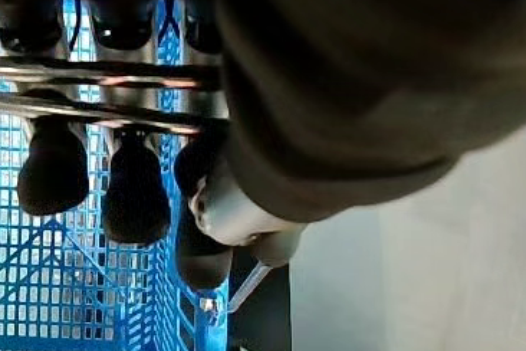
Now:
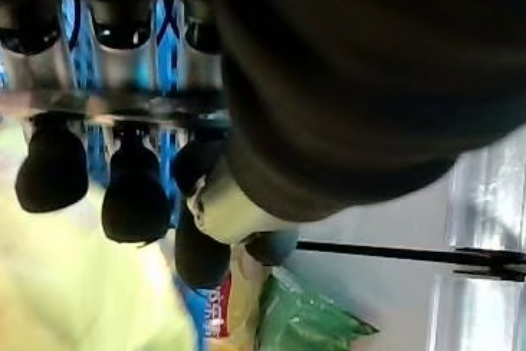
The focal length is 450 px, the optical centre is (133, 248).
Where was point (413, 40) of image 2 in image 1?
on the gripper
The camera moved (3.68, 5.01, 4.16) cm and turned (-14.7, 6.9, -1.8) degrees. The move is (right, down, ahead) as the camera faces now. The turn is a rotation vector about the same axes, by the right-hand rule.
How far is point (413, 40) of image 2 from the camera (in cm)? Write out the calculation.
Match in image 1: it moves with the camera, so can't triangulate
Depth ≈ 4.8 cm
